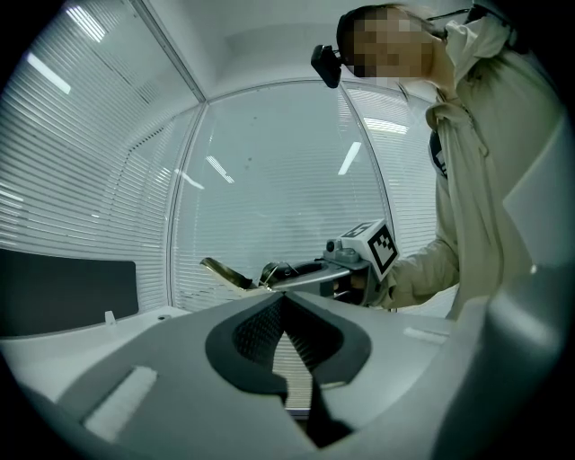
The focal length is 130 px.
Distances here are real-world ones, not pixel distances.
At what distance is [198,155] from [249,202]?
0.56 metres

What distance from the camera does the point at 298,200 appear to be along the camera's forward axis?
2.093 feet

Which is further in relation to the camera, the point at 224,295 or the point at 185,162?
the point at 185,162

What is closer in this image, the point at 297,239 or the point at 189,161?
the point at 297,239

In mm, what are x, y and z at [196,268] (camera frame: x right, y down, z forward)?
(-472, 202, 612)

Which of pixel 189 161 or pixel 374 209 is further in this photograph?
pixel 189 161

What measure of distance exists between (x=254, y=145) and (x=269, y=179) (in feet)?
0.92

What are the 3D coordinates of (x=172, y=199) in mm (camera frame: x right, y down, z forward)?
(-699, -178, 667)

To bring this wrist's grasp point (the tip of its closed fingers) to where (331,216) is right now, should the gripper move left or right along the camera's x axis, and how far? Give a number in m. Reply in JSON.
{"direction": "right", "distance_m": 0.195}

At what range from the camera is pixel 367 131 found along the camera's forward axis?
0.70 m

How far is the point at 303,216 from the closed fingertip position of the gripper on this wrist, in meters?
0.53

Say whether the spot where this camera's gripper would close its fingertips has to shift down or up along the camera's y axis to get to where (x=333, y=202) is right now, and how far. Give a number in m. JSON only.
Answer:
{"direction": "up", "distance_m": 0.181}

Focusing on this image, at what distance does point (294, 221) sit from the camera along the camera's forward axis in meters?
0.62

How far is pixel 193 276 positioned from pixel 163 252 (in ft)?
0.76

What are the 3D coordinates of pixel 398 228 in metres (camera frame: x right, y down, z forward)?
(0.550, -0.003, 0.563)

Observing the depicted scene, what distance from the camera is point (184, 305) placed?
0.57 metres

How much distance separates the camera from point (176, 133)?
66.3 cm

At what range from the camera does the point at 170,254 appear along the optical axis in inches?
24.31

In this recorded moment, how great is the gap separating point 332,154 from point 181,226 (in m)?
0.94

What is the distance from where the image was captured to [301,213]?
0.62 m

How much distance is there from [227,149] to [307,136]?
502 mm

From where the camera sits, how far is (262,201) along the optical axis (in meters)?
0.65

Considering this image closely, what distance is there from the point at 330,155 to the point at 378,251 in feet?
2.23

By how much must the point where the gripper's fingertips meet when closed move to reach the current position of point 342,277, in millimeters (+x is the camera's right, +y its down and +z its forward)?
(64, 9, 53)

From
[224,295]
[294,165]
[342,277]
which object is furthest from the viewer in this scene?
[294,165]

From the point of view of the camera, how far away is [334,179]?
647 mm

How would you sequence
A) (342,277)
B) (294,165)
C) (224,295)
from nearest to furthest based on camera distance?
(342,277)
(224,295)
(294,165)
